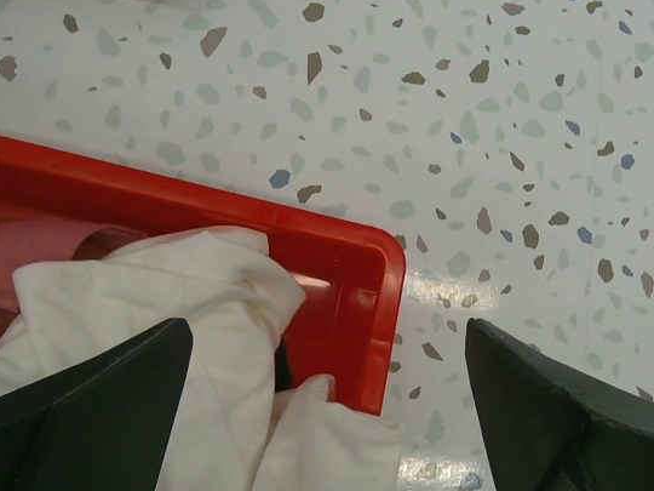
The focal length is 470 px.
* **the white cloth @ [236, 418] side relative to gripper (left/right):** Left.
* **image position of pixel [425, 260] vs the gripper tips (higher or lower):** Higher.
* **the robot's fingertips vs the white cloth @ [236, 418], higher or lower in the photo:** Higher.
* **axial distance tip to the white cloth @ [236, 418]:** 16 mm.
